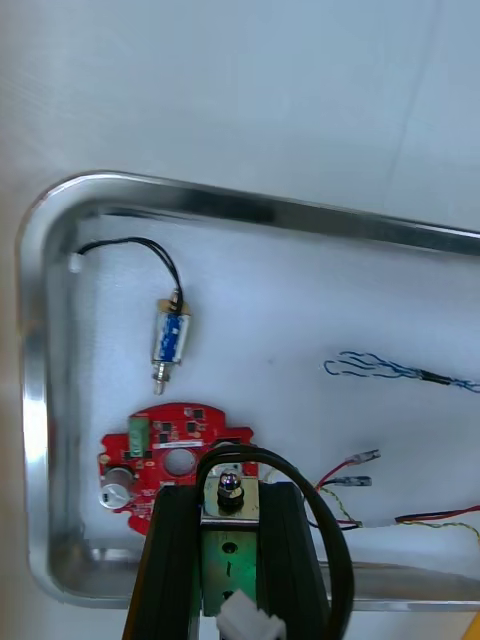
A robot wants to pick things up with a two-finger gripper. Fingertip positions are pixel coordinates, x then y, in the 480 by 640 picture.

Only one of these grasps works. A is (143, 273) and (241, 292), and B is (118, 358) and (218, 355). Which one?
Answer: B

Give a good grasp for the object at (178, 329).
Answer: [[131, 334], [206, 342]]

